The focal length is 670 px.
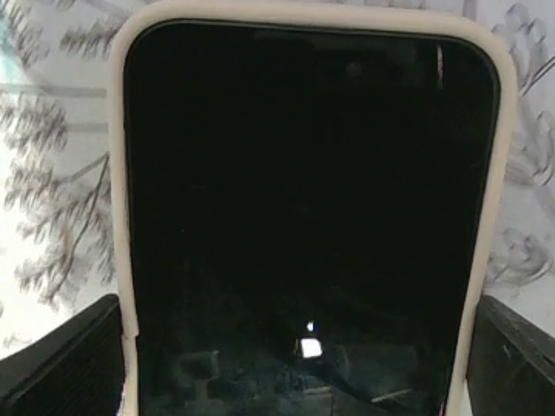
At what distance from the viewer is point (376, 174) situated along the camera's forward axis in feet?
0.408

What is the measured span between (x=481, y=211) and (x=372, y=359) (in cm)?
3.9

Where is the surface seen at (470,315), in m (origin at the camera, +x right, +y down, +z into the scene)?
(0.039, 0.022, 0.133)

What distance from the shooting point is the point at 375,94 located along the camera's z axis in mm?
119

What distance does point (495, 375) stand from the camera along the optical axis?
11.6 centimetres

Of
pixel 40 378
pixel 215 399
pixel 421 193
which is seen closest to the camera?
pixel 40 378

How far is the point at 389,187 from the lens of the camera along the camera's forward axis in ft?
0.411

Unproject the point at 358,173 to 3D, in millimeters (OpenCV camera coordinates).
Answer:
(15, -6, 125)

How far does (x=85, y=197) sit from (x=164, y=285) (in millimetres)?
33

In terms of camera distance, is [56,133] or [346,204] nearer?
[346,204]

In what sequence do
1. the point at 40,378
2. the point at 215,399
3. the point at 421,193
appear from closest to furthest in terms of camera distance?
the point at 40,378 → the point at 421,193 → the point at 215,399

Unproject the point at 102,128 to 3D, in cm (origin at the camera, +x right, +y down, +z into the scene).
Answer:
(-3.8, -1.7, 14.7)

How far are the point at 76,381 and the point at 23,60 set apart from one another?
7.3 cm

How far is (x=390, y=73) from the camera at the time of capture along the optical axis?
0.384 feet

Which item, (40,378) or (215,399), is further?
(215,399)

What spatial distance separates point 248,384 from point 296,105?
6.2 centimetres

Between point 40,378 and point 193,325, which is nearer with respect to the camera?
point 40,378

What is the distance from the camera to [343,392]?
0.142 m

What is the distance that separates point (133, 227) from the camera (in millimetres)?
132

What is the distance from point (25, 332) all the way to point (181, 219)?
66 mm

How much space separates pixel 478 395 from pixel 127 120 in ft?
0.278

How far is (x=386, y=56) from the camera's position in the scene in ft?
0.381

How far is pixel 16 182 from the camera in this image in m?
0.155
